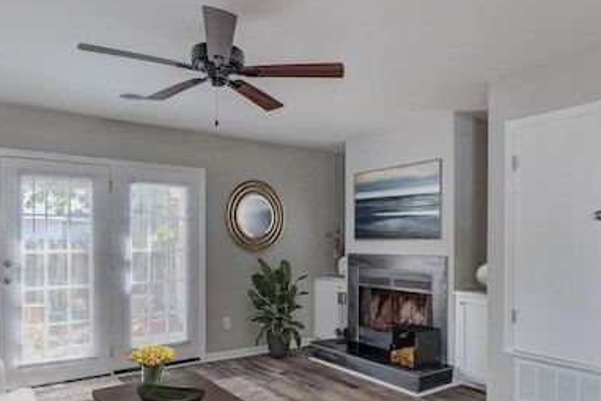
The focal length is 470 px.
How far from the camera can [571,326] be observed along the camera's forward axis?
9.53 feet

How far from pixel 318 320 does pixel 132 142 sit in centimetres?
300

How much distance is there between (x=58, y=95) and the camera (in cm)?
396

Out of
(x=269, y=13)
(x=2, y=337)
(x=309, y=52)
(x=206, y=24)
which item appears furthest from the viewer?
(x=2, y=337)

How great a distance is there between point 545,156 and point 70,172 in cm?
397

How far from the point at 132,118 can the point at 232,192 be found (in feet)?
4.28

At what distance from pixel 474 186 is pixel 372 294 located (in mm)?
1598

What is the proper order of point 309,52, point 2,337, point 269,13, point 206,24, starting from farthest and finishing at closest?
point 2,337
point 309,52
point 269,13
point 206,24

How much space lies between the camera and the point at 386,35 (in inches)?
111

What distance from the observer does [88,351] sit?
4.34 metres

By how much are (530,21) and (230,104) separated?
2407 millimetres

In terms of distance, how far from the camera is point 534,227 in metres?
3.16

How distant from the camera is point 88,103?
4.17 metres

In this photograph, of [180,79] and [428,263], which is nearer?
[180,79]

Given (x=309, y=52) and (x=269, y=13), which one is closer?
(x=269, y=13)

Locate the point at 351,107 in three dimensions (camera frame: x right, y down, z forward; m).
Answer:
(0.46, -0.80, 4.24)

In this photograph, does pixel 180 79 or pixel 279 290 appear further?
pixel 279 290

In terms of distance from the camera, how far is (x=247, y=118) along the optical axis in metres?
4.64

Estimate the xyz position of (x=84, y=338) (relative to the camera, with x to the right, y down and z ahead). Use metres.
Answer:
(-2.05, 1.32, 4.33)

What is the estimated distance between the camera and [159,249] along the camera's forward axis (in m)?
4.83

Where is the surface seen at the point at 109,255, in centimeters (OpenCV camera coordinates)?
(-185, 55, 451)

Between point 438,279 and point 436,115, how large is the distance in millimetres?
1541

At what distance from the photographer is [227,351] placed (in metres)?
5.16
